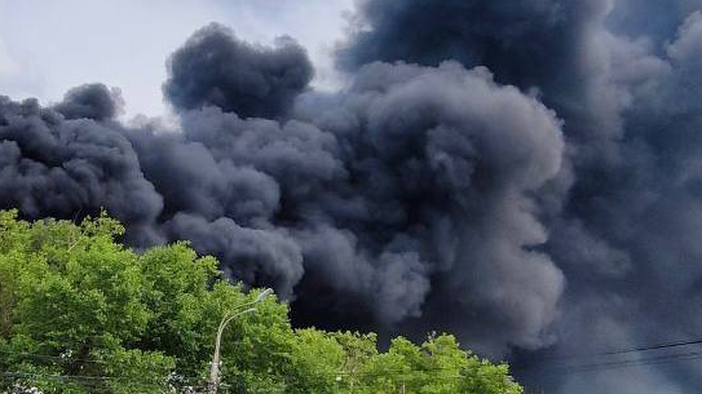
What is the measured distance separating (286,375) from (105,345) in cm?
1096

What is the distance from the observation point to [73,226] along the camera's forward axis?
152ft

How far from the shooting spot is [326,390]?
38.1 metres

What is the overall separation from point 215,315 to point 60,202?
3397 cm

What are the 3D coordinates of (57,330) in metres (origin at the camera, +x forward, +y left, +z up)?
(29.90, 12.73, -5.74)

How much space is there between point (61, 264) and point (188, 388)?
9884 mm

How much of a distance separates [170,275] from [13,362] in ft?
27.6

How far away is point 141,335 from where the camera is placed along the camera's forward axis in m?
32.4

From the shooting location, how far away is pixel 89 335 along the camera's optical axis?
29.6 metres

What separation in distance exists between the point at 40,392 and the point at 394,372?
27.4m

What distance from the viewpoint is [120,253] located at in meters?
32.5

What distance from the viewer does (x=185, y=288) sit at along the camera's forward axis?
1404 inches

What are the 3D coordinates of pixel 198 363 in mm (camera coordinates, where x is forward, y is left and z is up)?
(34419, 7532, -8079)

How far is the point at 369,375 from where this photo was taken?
5165 cm

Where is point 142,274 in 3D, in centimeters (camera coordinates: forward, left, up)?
(3425, 1028, -379)

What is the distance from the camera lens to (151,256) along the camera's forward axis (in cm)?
3599

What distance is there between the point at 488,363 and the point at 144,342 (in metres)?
26.8

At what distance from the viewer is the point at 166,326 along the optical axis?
3423 centimetres
